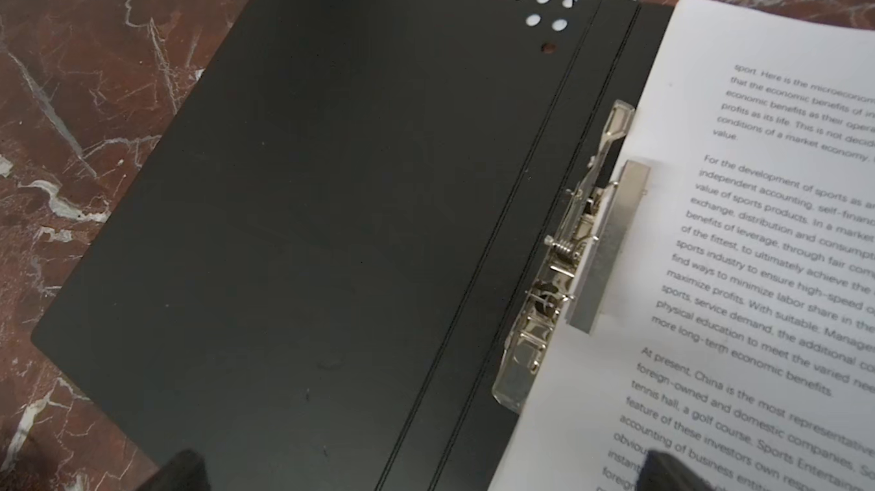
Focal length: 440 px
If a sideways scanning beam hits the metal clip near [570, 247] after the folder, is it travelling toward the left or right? right
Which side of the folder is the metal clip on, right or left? right
